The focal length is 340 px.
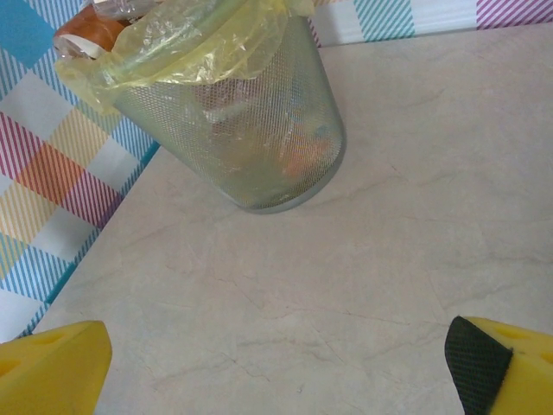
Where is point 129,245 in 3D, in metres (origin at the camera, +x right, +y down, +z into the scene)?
(-0.259, 0.066, 0.612)

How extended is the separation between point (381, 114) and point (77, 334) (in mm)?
488

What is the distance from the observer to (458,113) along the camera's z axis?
431 millimetres

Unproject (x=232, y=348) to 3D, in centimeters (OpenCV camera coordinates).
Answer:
(-4.9, 16.9, 40.9)

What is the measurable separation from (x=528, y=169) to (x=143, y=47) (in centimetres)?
39.0

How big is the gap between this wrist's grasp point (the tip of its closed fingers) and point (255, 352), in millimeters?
328

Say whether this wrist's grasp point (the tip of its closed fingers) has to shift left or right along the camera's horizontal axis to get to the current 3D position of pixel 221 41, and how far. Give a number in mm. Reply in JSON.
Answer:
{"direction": "left", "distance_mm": 42}

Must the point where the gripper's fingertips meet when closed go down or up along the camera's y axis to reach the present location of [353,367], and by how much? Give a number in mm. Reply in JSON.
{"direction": "down", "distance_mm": 122}

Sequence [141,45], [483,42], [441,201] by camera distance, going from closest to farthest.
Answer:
[141,45], [441,201], [483,42]

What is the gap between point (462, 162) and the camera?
15.53 inches

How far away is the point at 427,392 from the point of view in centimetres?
29.8

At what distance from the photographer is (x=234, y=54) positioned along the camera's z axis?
0.911 ft

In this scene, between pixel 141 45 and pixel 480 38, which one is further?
pixel 480 38

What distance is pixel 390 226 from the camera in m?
0.395

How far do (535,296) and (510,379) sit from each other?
29.6 cm

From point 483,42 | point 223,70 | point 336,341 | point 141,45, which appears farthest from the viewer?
point 483,42

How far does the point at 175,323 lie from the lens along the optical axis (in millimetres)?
468

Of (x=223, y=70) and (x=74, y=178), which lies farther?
(x=74, y=178)

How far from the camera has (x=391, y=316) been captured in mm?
344

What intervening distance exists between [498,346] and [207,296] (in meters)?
0.428

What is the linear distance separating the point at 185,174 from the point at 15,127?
296mm

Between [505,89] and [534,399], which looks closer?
[534,399]

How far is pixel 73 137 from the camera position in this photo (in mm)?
660

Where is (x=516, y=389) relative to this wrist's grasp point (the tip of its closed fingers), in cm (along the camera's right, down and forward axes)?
(4.7, 0.1, -2.6)

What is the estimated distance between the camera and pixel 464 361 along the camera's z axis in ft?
0.277

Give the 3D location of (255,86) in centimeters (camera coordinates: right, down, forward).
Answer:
(-1.6, -11.5, 31.7)

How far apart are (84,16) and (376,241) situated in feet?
1.209
